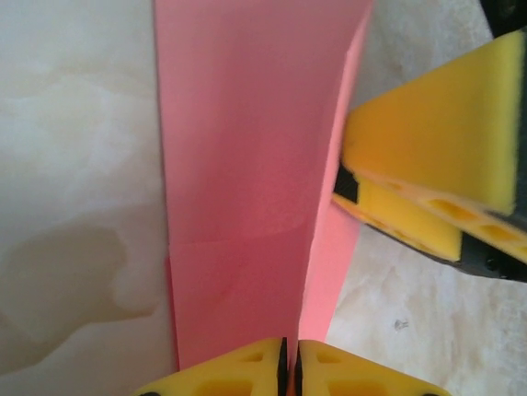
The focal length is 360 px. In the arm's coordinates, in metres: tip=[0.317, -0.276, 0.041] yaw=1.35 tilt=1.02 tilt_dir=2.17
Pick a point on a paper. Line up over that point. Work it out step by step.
Paper: pixel (244, 157)
Spot straight below the gripper: (235, 348)
Gap right in the picture ≈ 0.001 m
Gap up in the picture ≈ 0.062 m
Picture right, in the arm's axes = (cos(yaw), sin(yaw)) = (cos(1.35), sin(1.35)) = (0.219, 0.976)
Picture up, in the arm's axes = (-sin(yaw), cos(yaw)) = (-0.976, 0.219)
Move = gap right · picture right + gap up · picture up = 0.001 · (0.219, 0.976) + 0.062 · (-0.976, 0.219) = (-0.060, 0.015) m
Goal = tip + move = (0.317, -0.276) + (-0.060, 0.015) = (0.257, -0.261) m
Distance to move = √((-0.060)² + 0.015²) = 0.062 m
Lined up before moving (within 0.02 m)? 0.062 ≥ 0.02, so no
